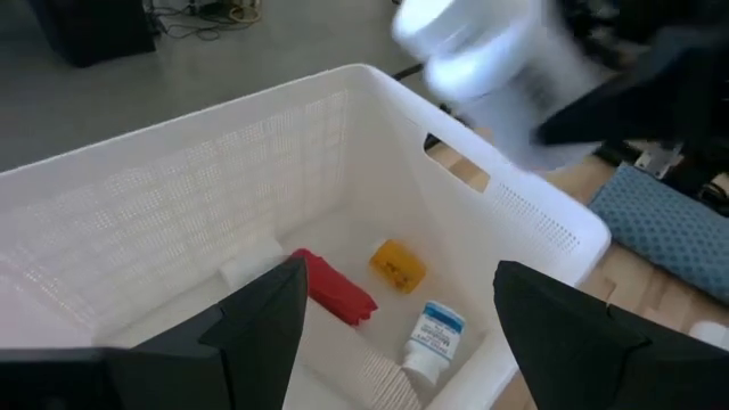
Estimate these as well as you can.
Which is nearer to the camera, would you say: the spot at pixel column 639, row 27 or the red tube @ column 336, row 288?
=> The closer one is the spot at pixel column 639, row 27.
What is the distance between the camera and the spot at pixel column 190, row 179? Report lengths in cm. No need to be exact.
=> Close to 33 cm.
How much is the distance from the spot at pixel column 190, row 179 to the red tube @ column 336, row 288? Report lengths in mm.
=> Around 185 mm.
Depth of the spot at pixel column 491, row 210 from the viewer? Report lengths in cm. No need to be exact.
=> Somewhere near 35 cm.
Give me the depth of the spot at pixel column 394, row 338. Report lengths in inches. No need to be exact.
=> That's 16 in.
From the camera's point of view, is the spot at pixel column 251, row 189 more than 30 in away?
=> no
